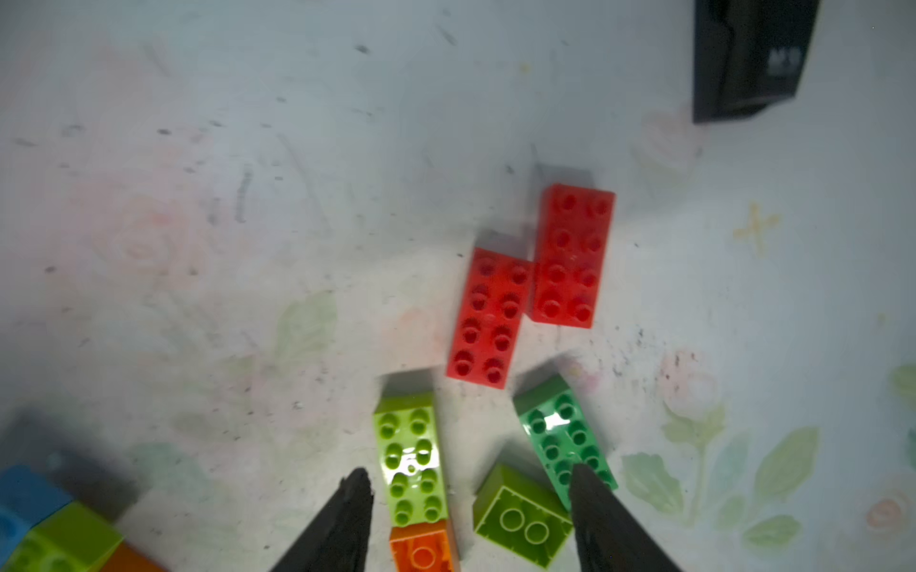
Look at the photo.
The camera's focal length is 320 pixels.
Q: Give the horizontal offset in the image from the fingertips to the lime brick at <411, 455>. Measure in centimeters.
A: 2.9 cm to the left
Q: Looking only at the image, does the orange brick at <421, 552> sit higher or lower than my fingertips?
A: Lower
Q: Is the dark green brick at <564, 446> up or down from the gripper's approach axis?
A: Down
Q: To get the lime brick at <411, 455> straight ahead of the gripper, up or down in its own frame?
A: Down
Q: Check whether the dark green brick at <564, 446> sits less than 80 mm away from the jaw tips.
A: No
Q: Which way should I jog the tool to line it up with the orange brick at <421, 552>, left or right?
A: Left
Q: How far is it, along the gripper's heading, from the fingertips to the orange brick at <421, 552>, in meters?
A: 0.040 m
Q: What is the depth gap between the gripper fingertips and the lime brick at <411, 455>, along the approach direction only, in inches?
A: 2.3 in
